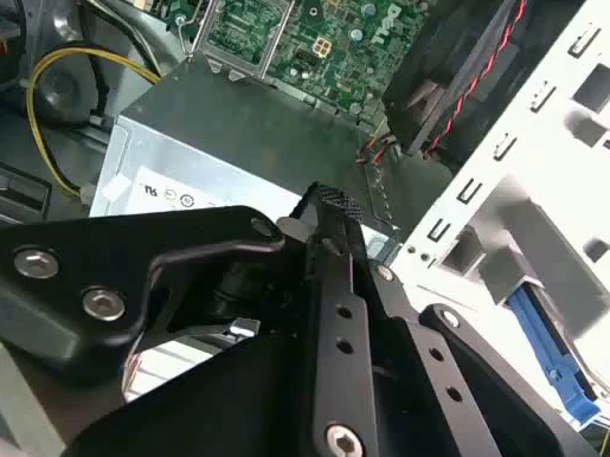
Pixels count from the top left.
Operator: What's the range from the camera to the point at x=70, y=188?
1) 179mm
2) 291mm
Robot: 2)
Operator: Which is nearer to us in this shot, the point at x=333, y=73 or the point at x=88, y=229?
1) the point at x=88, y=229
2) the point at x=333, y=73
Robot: 1)
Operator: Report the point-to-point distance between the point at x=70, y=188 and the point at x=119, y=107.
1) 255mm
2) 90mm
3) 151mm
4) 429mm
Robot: 2)
